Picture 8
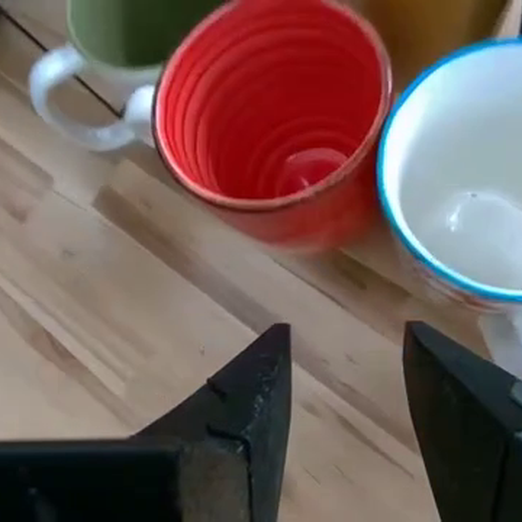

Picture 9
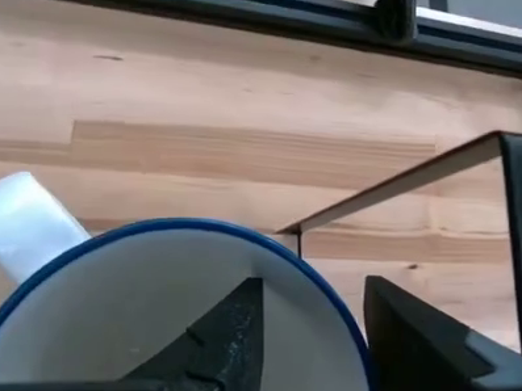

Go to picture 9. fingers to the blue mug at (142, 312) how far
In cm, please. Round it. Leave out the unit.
5
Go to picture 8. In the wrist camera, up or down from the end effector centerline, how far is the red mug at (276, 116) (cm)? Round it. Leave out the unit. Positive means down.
-4
